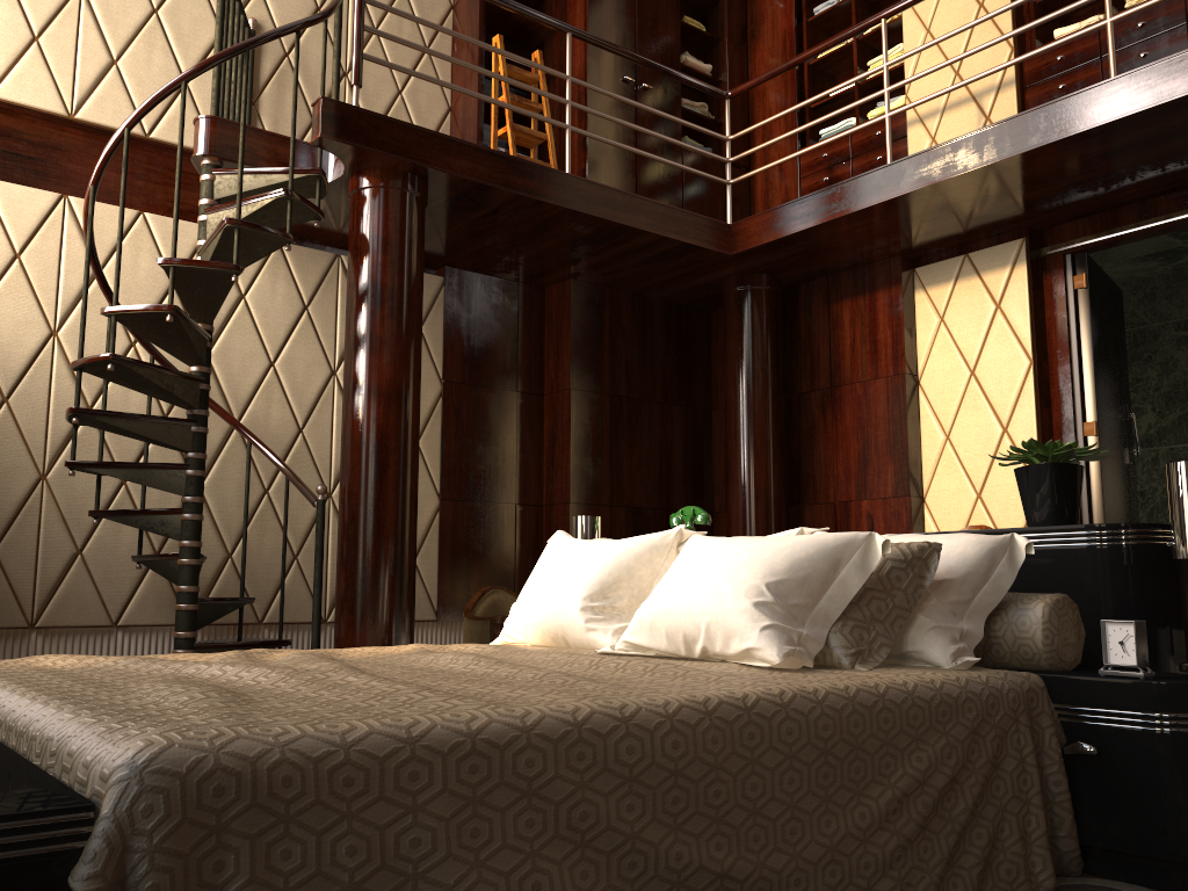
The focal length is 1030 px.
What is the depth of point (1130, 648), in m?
1.869
